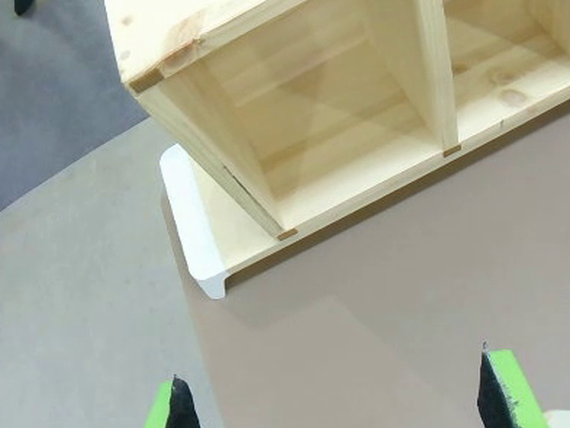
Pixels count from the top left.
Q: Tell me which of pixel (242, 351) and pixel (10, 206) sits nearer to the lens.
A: pixel (242, 351)
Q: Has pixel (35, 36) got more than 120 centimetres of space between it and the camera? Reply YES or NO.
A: YES
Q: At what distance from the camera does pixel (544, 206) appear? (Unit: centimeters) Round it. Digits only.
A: 52
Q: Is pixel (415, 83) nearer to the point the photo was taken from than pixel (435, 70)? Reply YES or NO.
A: NO
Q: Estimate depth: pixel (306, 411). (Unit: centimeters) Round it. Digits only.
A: 52
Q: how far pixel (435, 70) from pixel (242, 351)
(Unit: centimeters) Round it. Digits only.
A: 36
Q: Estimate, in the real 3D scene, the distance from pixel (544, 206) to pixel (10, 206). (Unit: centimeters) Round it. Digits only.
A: 208
